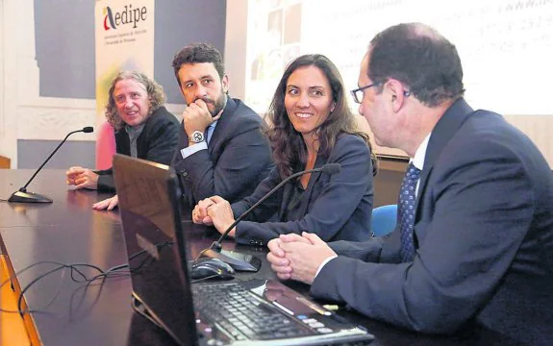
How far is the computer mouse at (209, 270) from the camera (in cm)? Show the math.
Opposite edges: (189, 272), (234, 270)
Real size ≈ 9.1 cm
Size in the image = sqrt((234 - 189)^2 + (272 - 270)^2) = 45 px
Focal length ≈ 590 px
Depth = focal length * real size / size in the image = 590 * 9.1 / 45 = 119.3 cm
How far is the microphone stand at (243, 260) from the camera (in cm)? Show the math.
Opposite edges: (228, 266), (337, 163)
Real size ≈ 34.7 cm
Size in the image = sqrt((337 - 228)^2 + (266 - 163)^2) = 150 px
Depth = focal length * real size / size in the image = 590 * 34.7 / 150 = 136.5 cm
